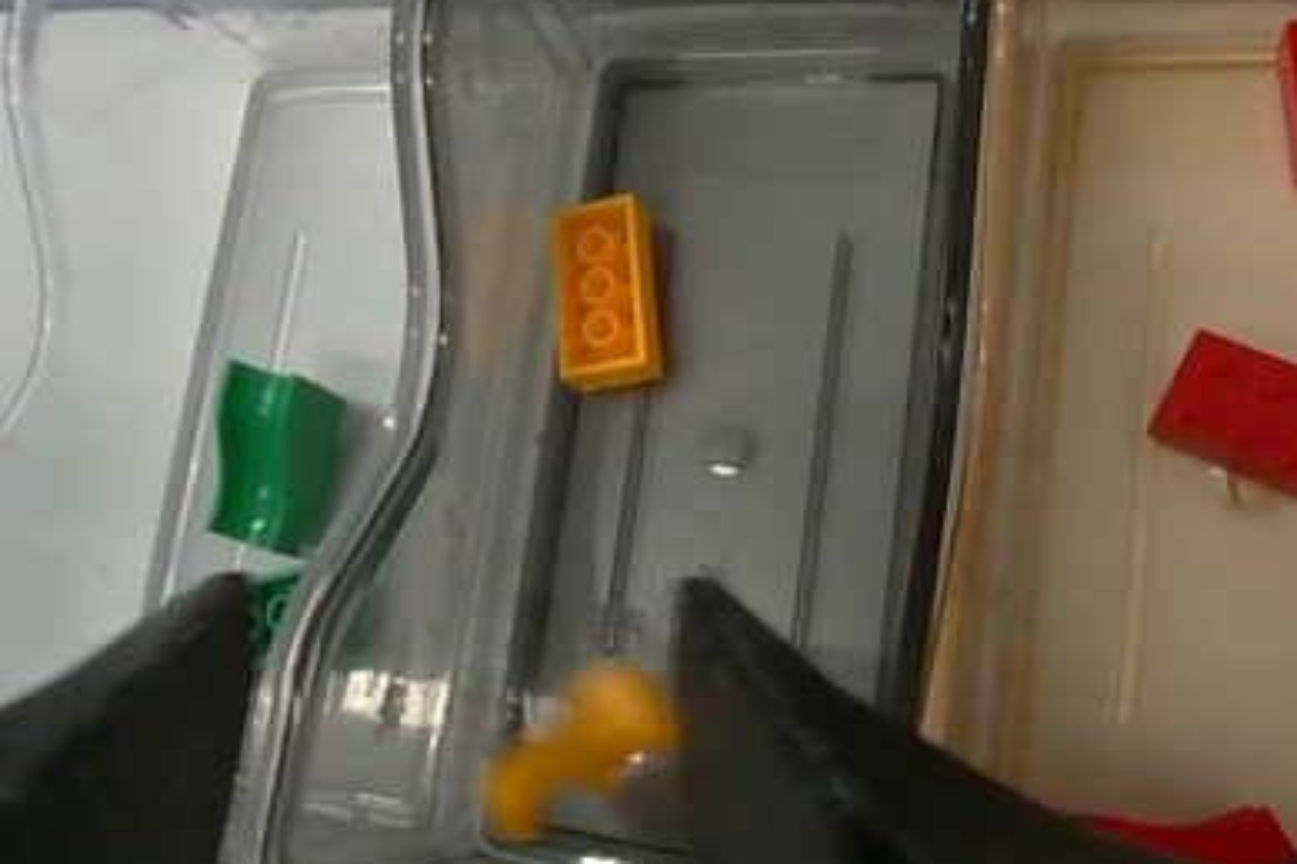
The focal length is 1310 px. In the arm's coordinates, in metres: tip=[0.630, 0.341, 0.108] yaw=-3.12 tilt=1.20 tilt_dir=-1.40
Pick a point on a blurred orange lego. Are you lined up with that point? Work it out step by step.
Blurred orange lego: at (578, 748)
Going straight down, the gripper lands at: (654, 688)
Error right in the picture ≈ -0.013 m
Error up in the picture ≈ -0.010 m
Picture right, in the arm's axes = (cos(yaw), sin(yaw)) = (cos(-3.12), sin(-3.12)) = (-1.000, -0.022)
Picture up, in the arm's axes = (-sin(yaw), cos(yaw)) = (0.022, -1.000)
Move = error right · picture right + error up · picture up = -0.013 · (-1.000, -0.022) + (-0.010) · (0.022, -1.000) = (0.013, 0.010) m
New position = tip + move = (0.630, 0.341) + (0.013, 0.010) = (0.643, 0.351) m
Length of the move = √(0.013² + 0.010²) = 0.016 m
Lined up (within 0.02 m)? 0.016 < 0.02, so yes
